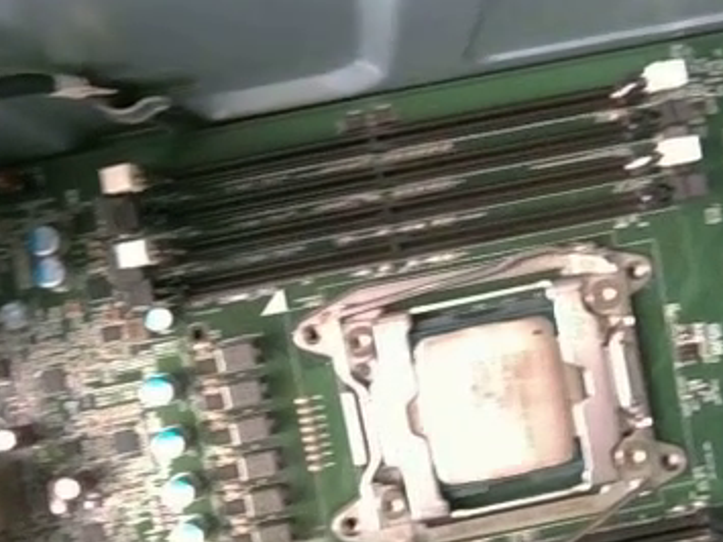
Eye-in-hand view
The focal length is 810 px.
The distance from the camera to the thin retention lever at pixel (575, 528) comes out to 22.8 centimeters.
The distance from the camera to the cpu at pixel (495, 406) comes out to 22.3 centimeters.
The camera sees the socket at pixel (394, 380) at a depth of 22.5 centimeters.
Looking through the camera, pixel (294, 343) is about 23.3 centimeters away.
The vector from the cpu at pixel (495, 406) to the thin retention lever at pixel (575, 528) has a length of 4.5 centimeters.
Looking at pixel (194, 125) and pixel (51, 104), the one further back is pixel (194, 125).
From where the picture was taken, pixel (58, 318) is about 23.5 centimeters away.
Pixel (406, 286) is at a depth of 23.3 centimeters.
